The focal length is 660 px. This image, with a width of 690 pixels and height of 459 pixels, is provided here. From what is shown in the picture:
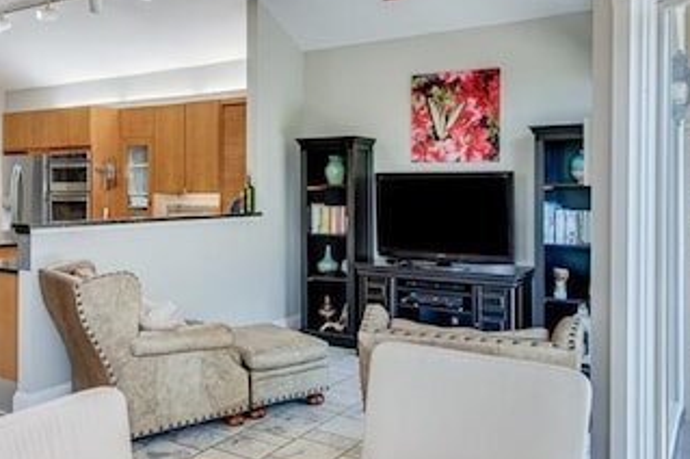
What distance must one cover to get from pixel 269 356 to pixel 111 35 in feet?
15.1

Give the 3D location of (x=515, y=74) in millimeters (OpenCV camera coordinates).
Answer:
(1371, -1262, 5331)

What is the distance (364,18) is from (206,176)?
231cm

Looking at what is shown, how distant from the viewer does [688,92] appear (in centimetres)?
235

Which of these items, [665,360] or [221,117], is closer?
[665,360]

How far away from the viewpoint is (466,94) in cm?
556

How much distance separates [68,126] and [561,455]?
7399 mm

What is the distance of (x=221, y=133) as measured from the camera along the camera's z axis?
21.8 feet

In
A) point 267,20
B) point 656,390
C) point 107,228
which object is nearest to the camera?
point 656,390

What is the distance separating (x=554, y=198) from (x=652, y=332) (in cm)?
295

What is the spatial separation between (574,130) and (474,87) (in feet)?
3.22

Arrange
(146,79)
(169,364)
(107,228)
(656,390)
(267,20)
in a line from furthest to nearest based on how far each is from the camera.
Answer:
1. (146,79)
2. (267,20)
3. (107,228)
4. (169,364)
5. (656,390)

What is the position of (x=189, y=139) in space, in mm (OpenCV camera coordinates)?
(-1664, -962, 6847)

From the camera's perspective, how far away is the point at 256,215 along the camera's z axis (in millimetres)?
5823

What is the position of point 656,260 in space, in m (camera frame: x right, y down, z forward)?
(1.08, 0.10, 2.37)

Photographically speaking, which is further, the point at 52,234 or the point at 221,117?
the point at 221,117

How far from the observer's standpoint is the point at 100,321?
3.41 meters

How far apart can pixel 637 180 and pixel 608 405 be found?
810mm

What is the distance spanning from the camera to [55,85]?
27.6ft

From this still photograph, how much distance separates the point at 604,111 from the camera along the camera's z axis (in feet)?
7.99

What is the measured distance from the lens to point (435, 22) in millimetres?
5584

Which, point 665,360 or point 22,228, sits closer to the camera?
point 665,360

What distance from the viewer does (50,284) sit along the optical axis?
3.62 m
